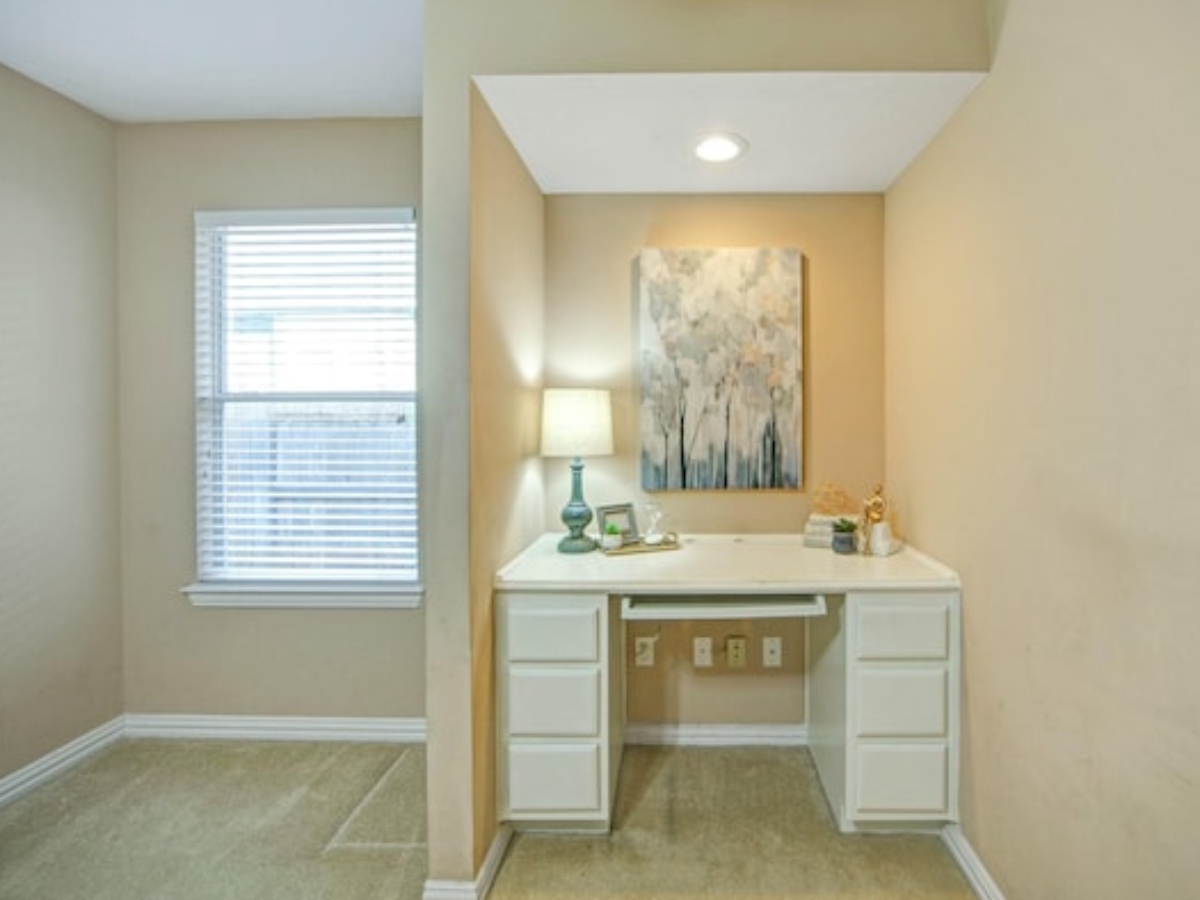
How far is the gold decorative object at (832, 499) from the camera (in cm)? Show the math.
Edge pixels: (811, 504), (857, 504)
Real size ≈ 18.6 cm
Size in pixels = 857 - 811 = 46 px
Focal length ≈ 570 px
Distance from the camera = focal length × real size / size in pixels = 570 × 18.6 / 46 = 230.5 cm
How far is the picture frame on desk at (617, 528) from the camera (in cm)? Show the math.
Edge pixels: (613, 503), (620, 546)
Real size ≈ 16.2 cm
Size in pixels = √((620 - 613)² + (546 - 503)²) = 44 px
Distance from the camera = focal length × real size / size in pixels = 570 × 16.2 / 44 = 209.9 cm
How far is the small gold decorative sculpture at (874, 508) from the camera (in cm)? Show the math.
Edge pixels: (876, 484), (876, 524)
Real size ≈ 14.6 cm
Size in pixels = 524 - 484 = 40 px
Distance from the camera = focal length × real size / size in pixels = 570 × 14.6 / 40 = 208.1 cm
